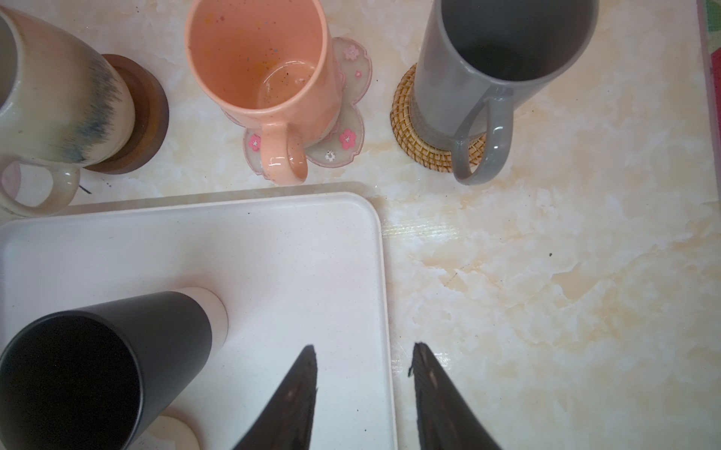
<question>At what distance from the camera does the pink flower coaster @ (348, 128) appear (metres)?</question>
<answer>0.247 metres.</answer>
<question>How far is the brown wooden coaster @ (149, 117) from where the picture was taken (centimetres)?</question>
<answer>24.2 centimetres.</answer>
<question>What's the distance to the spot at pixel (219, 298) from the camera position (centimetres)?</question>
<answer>24.2 centimetres.</answer>
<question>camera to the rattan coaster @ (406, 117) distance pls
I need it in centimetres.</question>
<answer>24.1 centimetres.</answer>
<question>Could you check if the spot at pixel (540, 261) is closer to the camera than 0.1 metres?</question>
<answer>Nope.</answer>
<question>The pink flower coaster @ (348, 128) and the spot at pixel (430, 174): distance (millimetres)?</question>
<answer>90 millimetres.</answer>
